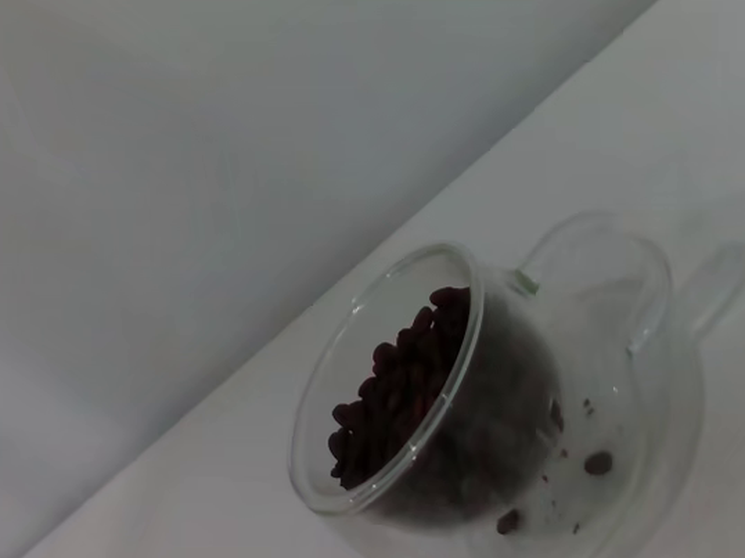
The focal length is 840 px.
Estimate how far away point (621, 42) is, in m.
0.374
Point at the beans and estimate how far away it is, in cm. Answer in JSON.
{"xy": [392, 381], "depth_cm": 25.6}
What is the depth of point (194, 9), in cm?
40.7
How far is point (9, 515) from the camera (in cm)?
71.9
